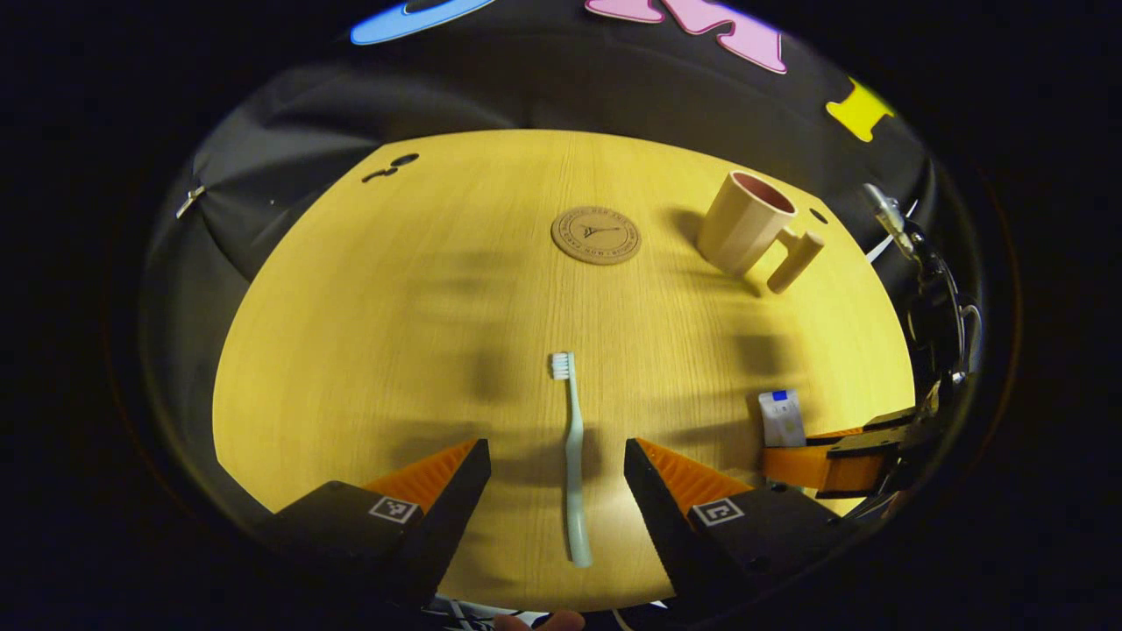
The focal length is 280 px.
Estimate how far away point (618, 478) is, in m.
0.163
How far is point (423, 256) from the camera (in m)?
0.250
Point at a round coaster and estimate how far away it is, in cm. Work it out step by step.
Location: (593, 233)
Opposite edges: (552, 225), (640, 245)
Apparent size = sqrt((640 - 552)**2 + (245 - 225)**2) = 90 px
Physical size ~ 9.1 cm
Depth = focal length * physical size / apparent size = 280 * 9.1 / 90 = 28.3 cm
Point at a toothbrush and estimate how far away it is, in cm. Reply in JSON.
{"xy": [563, 365], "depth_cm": 20.0}
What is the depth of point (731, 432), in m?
0.180
